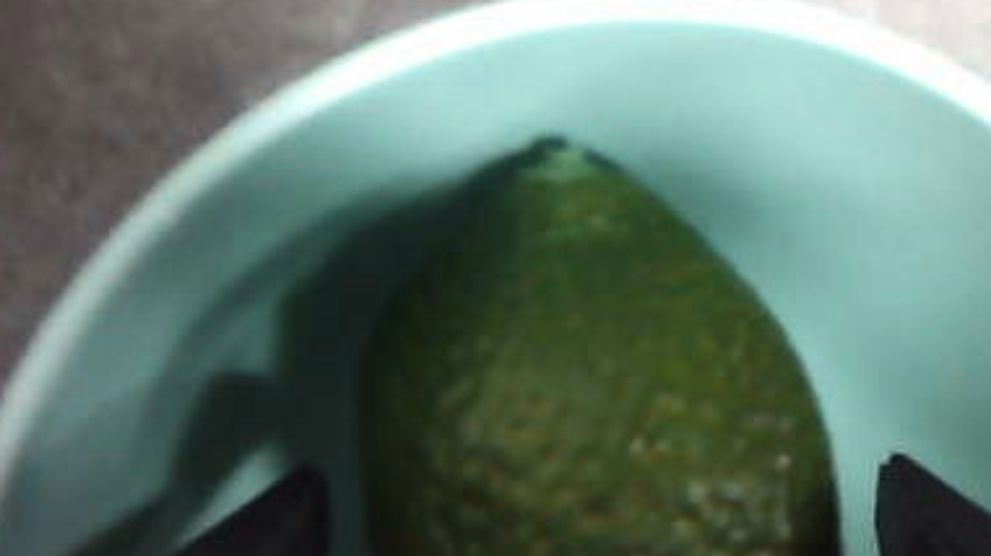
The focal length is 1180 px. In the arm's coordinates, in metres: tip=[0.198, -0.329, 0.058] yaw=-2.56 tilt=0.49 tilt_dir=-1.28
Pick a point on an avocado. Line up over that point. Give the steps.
Avocado: pixel (602, 484)
Going straight down, the gripper lands at: (616, 495)
Error right in the picture ≈ -0.004 m
Error up in the picture ≈ 0.004 m
Picture right, in the arm's axes = (cos(yaw), sin(yaw)) = (cos(-2.56), sin(-2.56)) = (-0.836, -0.549)
Picture up, in the arm's axes = (-sin(yaw), cos(yaw)) = (0.549, -0.836)
Move = error right * picture right + error up * picture up = -0.004 * (-0.836, -0.549) + 0.004 * (0.549, -0.836) = (0.006, -0.001) m
New position = tip + move = (0.198, -0.329) + (0.006, -0.001) = (0.204, -0.330) m
Distance to move = sqrt(0.006^2 + (-0.001)^2) = 0.006 m
Lined up to begin with (within 0.02 m)? 0.006 < 0.02, so yes
